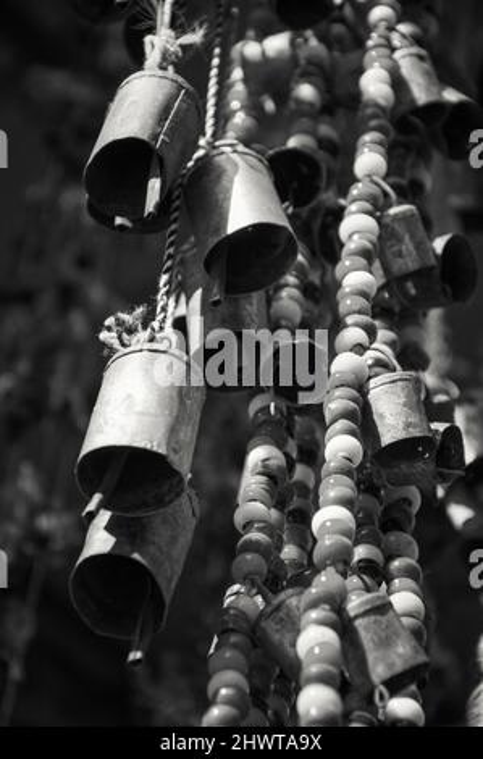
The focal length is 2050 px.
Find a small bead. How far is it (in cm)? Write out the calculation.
Position in the image: (319, 706)
Edge pixels: (298, 700), (341, 711)
Size in the image = √((341 − 298)² + (711 − 700)²) = 44 px
Physical size ≈ 1.9 cm
Distance = focal length × physical size ÷ size in the image = 2050 × 1.9 ÷ 44 = 88.5 cm
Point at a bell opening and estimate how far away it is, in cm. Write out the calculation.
Position in the image: (133, 480)
Edge pixels: (78, 467), (183, 490)
Size in the image = √((183 − 78)² + (490 − 467)²) = 107 px
Physical size ≈ 4.9 cm
Distance = focal length × physical size ÷ size in the image = 2050 × 4.9 ÷ 107 = 93.9 cm
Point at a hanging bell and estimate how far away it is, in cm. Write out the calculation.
Position in the image: (142, 430)
Edge pixels: (120, 512), (167, 335)
Size in the image = √((167 − 120)² + (512 − 335)²) = 183 px
Physical size ≈ 8.3 cm
Distance = focal length × physical size ÷ size in the image = 2050 × 8.3 ÷ 183 = 93.0 cm
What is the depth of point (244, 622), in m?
0.92
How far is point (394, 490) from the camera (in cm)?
100.7
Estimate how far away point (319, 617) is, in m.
0.87
